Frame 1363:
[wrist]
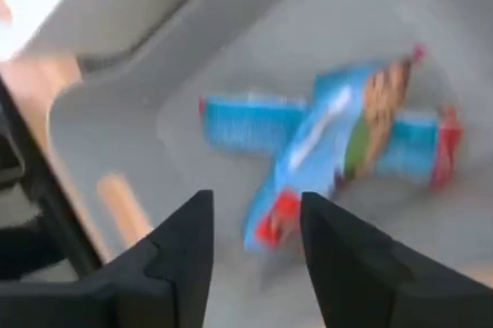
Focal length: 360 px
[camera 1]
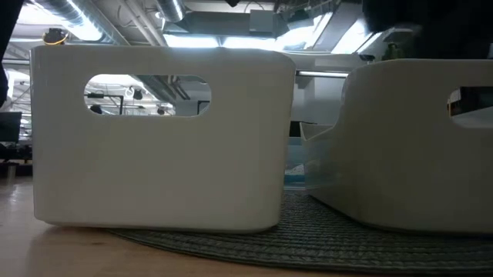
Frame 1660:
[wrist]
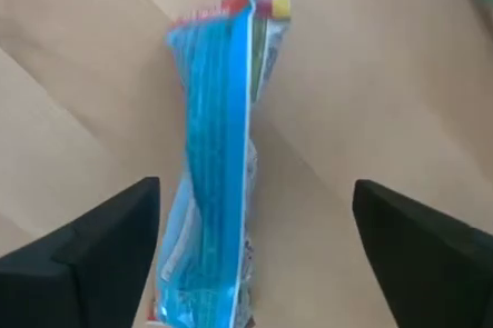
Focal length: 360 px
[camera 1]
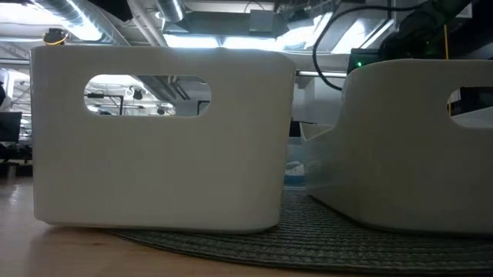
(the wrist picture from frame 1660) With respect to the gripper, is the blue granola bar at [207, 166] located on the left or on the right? Left.
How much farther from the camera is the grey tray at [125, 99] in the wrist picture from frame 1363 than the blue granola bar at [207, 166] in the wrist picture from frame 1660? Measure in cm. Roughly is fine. 10 centimetres.
